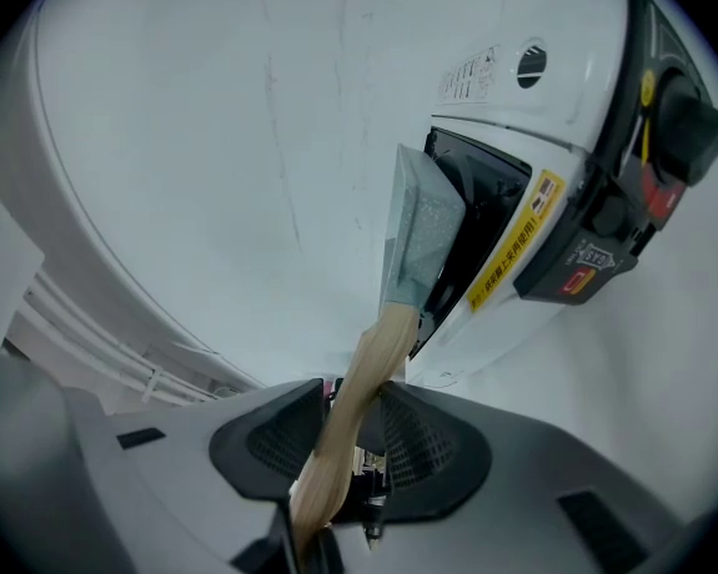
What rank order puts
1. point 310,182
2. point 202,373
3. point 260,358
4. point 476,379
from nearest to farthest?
point 476,379 → point 310,182 → point 260,358 → point 202,373

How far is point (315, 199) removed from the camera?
0.34 metres

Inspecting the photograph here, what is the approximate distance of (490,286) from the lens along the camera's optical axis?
92mm

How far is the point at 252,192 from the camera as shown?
0.33m

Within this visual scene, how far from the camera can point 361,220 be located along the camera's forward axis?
364 millimetres

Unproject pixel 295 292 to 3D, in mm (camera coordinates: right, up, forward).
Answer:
(-198, -17, 566)

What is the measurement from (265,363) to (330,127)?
1.53m

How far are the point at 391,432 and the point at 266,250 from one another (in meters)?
0.47

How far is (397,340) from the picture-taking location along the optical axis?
10.5 centimetres

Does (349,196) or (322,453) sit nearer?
(322,453)

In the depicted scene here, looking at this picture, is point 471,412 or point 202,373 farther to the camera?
point 202,373

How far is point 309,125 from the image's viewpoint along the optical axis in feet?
0.78

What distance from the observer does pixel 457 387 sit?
244 millimetres

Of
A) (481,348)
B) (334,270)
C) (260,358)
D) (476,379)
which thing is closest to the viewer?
(481,348)

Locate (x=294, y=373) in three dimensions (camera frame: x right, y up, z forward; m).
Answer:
(-0.528, -0.712, 1.410)

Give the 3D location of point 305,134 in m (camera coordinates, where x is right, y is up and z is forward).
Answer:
(-0.083, 0.245, 0.248)

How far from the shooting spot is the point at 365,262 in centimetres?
44.7

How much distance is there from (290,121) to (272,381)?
7.548 feet

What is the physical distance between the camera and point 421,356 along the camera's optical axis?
0.612 ft

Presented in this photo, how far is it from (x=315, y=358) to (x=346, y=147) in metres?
1.03

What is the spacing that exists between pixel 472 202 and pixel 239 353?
5.251 ft

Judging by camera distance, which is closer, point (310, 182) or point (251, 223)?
point (310, 182)

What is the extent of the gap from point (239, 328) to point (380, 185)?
946 millimetres
